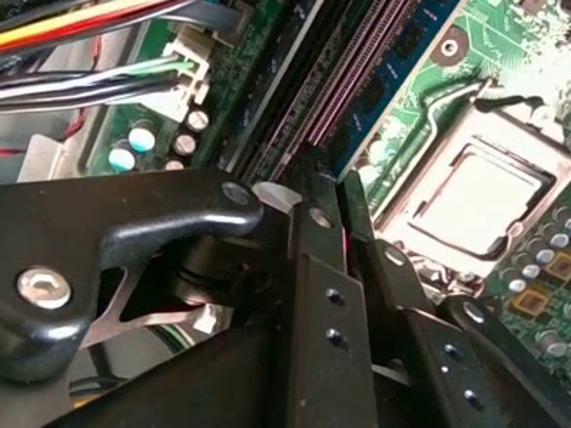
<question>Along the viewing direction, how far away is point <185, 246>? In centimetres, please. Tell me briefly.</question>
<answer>The distance from the camera to point <185, 246> is 11.0 centimetres.</answer>
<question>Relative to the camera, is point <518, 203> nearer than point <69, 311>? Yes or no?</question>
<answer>no</answer>
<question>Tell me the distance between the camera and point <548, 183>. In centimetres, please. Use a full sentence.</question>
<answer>The distance between the camera and point <548, 183> comes out to 18.8 centimetres.</answer>
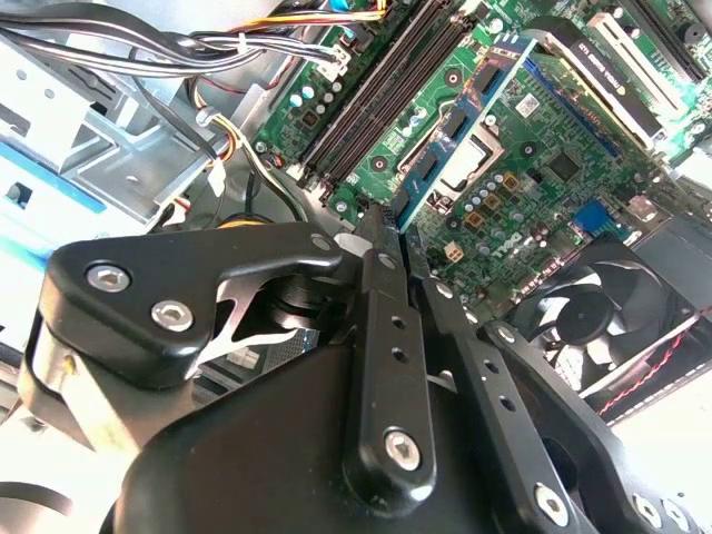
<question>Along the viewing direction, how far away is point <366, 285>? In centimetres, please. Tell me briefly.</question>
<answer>The distance from the camera to point <366, 285> is 11.2 centimetres.</answer>
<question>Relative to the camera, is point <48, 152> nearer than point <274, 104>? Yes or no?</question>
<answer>yes</answer>
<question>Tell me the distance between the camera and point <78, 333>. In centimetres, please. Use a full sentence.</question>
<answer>The distance between the camera and point <78, 333> comes out to 7.1 centimetres.</answer>
